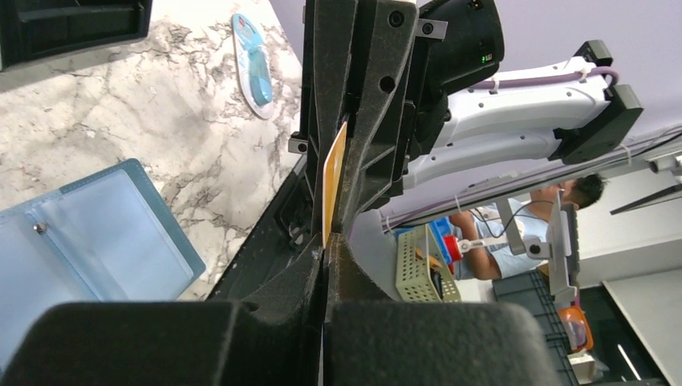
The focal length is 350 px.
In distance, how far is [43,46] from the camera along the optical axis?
0.19 m

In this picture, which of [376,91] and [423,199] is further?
[423,199]

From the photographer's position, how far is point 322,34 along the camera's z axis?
0.17 m

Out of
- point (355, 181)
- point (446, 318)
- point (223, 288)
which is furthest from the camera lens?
point (223, 288)

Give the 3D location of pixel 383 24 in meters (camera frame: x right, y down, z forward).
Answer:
(0.019, -0.085, 0.171)

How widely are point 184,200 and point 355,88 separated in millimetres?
199

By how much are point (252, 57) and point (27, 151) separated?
13.19 inches

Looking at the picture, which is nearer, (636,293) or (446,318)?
(446,318)

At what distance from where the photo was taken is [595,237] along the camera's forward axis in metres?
3.20

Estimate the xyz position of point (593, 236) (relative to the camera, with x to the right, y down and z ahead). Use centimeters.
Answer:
(231.5, 36.6, 321.2)

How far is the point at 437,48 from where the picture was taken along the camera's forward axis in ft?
0.83

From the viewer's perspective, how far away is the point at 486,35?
244mm

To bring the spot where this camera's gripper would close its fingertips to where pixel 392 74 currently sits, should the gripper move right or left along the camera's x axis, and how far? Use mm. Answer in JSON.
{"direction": "right", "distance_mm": 31}

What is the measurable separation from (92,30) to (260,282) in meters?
0.25

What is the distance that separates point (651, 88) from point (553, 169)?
0.670 feet

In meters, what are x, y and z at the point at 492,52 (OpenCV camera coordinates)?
(0.108, -0.106, 0.253)

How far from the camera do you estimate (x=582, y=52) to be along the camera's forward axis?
369 mm

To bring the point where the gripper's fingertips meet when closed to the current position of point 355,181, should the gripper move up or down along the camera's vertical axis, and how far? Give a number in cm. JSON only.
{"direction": "up", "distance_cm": 2.6}

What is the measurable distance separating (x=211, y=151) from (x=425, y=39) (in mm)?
246

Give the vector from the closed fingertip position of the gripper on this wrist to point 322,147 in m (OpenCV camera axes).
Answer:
(-0.003, -0.042, 0.018)

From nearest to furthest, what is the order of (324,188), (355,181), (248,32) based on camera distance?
1. (324,188)
2. (355,181)
3. (248,32)

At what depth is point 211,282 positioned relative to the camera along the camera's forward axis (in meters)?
0.30

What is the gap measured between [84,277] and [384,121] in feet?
0.65

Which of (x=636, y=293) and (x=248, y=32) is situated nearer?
(x=248, y=32)

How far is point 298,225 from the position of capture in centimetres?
45.4

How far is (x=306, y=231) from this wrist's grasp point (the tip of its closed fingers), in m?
0.32

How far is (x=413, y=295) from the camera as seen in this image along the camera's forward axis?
77.0 cm
